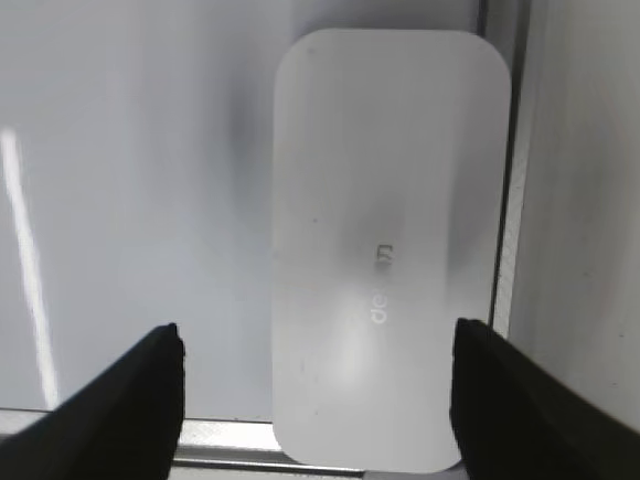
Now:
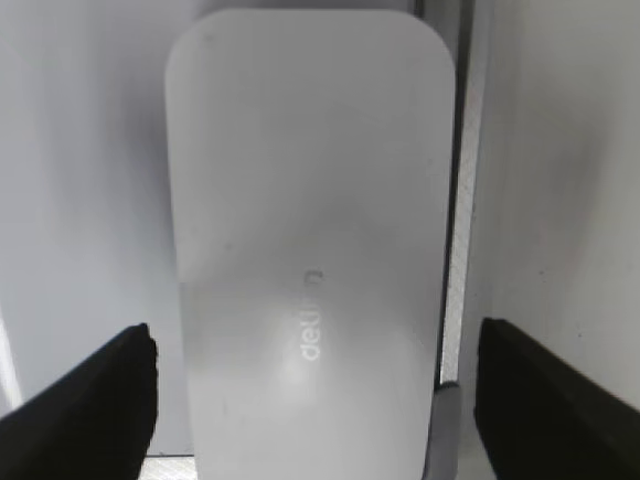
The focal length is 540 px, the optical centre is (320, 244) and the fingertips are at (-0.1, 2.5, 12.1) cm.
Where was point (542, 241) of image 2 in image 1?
[587, 241]
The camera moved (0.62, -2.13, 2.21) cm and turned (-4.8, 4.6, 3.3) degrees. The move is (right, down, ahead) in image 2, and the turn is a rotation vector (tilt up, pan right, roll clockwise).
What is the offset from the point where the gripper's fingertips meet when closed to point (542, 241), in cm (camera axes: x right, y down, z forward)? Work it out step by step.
In image 1: (587, 241)
Lens distortion: small
Corrected for the turn = (587, 241) rotated by (4.8, -4.6, -3.3) degrees = (534, 183)
Parallax in y = 183 - 241 = -58 px
Pixels from centre = 183 - 244 = -61 px
Depth = (focal length * move down - pixels from centre * move ahead) / parallax = (540 * (-2.13) - (-61) * 2.21) / (-58) = (-1150.2 - (-134.81)) / (-58) = -1015.39 / (-58) = 17.5 cm
Right of the camera = (x - centre x) * depth / focal length = (542 - 320) * 17.5 / 540 = 7.2 cm
Down from the camera = (y - centre y) * depth / focal length = (241 - 244) * 17.5 / 540 = -0.1 cm
Offset = (right, down, depth) - fingertips = (7.2, -0.1, 17.5) - (-0.1, 2.5, 12.1) = (7.3, -2.6, 5.4) cm
Would the fingertips close on that exact spot? no
